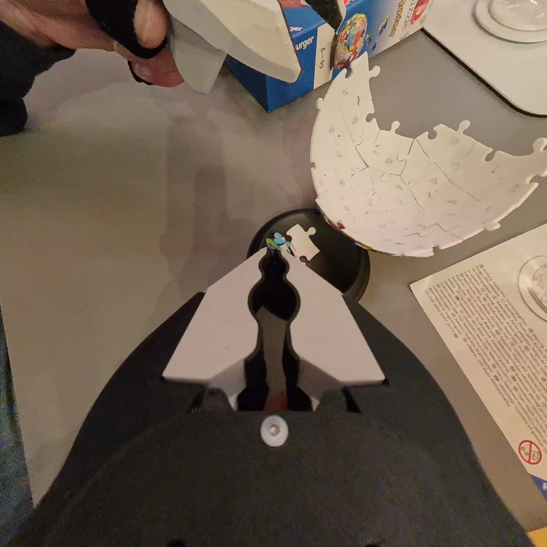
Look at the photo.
Prompt: Say the depth of the spot at x=273, y=293.
Response: ~158 mm

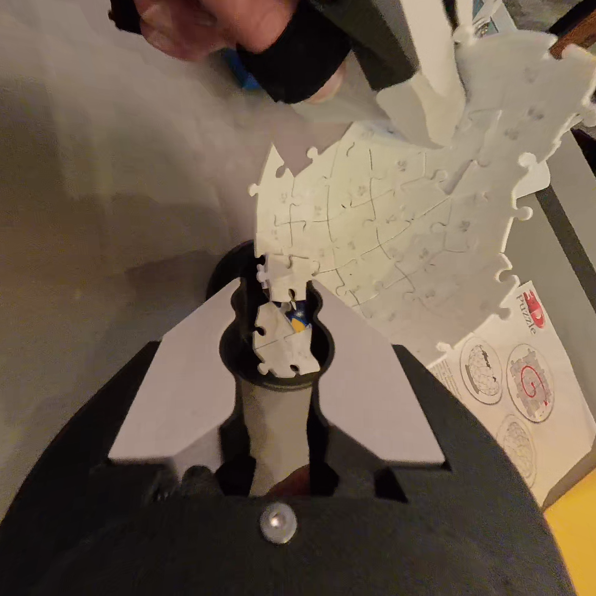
Prompt: Say the depth of the spot at x=494, y=82.
Response: ~115 mm

